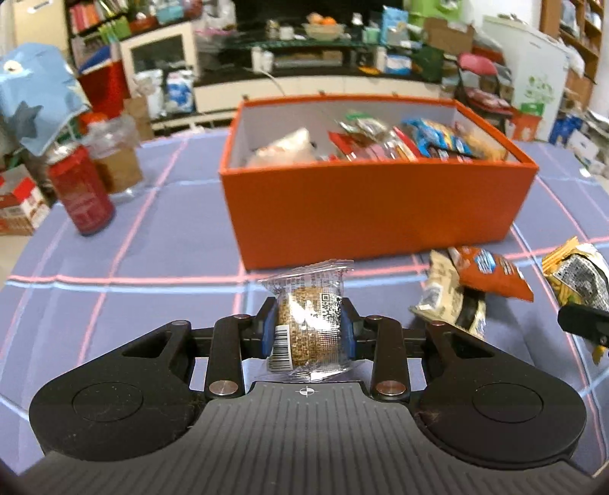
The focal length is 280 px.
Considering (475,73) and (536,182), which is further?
(475,73)

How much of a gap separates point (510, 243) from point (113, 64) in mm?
1900

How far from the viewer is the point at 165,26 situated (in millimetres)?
1091

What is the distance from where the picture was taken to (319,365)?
124 millimetres

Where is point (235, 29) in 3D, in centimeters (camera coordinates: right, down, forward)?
(-44.9, -123.5, 129.9)

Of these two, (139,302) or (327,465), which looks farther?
(139,302)

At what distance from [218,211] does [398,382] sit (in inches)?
11.41

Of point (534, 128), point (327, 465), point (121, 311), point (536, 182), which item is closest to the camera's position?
point (327, 465)

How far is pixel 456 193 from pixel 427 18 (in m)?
1.779

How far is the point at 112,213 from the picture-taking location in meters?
0.310

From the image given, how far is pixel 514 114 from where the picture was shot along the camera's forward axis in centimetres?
132.7

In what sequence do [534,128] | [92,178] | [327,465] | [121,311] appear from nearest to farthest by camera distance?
[327,465] < [121,311] < [92,178] < [534,128]

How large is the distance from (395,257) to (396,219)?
4.9 cm

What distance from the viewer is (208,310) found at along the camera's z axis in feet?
0.730

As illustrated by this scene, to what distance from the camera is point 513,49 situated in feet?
3.836

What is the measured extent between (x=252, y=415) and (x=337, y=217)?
17.7 centimetres

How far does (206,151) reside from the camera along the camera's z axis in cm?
42.4

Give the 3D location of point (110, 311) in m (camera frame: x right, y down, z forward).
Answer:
(-0.191, 0.069, 0.215)

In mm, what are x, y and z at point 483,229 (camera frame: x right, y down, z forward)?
(175, -10, 251)

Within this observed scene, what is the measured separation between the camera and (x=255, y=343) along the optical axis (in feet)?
0.326

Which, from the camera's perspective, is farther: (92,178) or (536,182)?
(536,182)

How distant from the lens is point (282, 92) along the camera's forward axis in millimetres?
1352

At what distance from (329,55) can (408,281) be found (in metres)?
1.490
